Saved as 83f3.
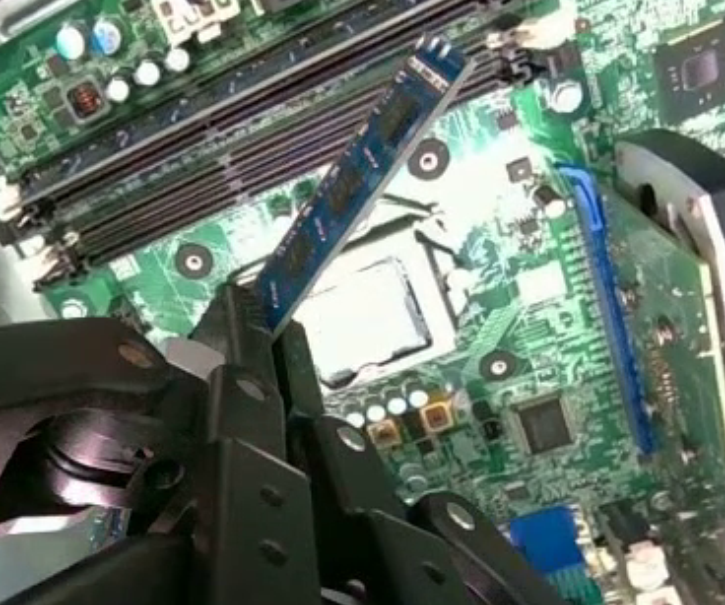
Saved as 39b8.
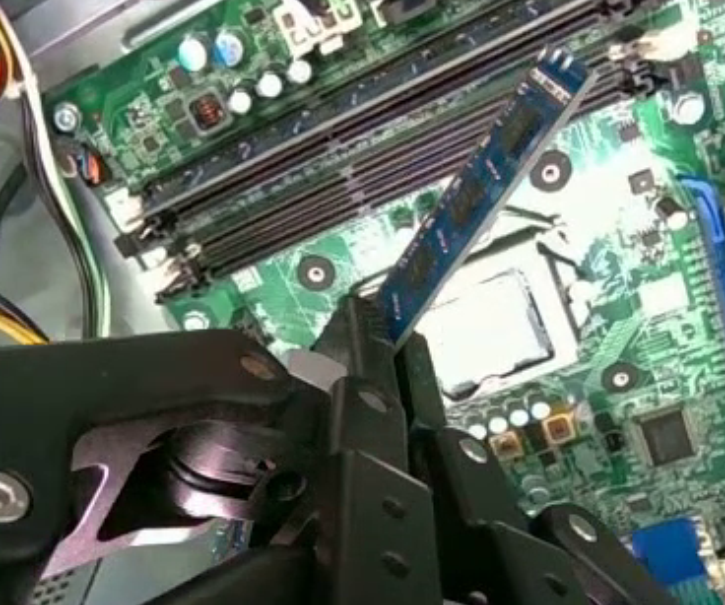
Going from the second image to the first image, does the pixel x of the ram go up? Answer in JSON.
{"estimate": "no"}
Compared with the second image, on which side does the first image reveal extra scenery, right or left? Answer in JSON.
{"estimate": "right"}
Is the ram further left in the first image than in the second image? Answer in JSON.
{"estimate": "yes"}
